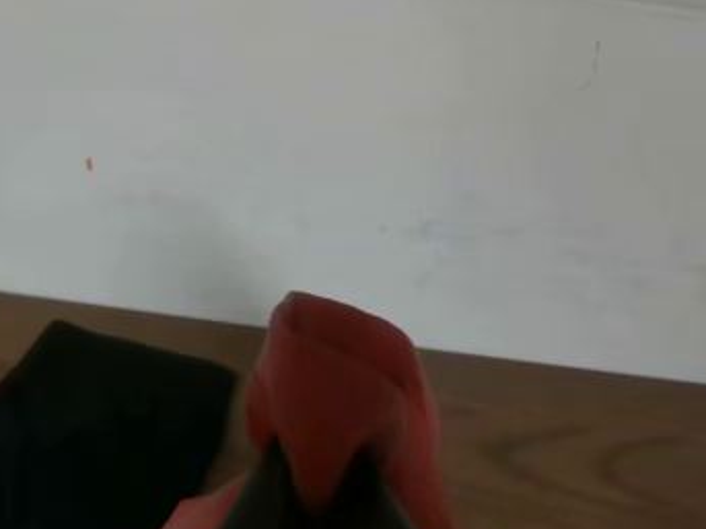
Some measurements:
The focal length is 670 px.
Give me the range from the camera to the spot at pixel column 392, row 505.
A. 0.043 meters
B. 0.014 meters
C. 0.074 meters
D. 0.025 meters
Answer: C
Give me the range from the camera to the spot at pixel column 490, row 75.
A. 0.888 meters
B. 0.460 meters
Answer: B
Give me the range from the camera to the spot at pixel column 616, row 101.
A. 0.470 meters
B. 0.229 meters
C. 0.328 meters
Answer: A
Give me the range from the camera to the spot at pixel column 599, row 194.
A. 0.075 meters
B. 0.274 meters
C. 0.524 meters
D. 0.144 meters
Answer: C
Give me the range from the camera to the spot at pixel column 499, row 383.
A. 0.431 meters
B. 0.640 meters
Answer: B
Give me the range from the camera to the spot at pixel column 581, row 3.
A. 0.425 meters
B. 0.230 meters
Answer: A
